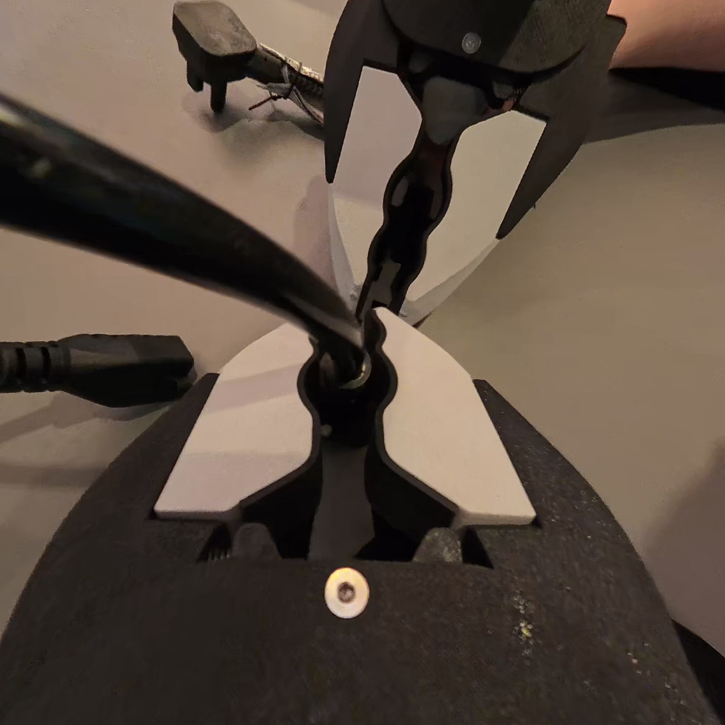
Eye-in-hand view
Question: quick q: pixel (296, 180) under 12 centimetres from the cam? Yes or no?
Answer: No.

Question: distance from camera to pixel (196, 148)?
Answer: 20.1 centimetres.

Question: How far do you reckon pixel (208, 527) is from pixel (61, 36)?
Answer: 31.4 centimetres.

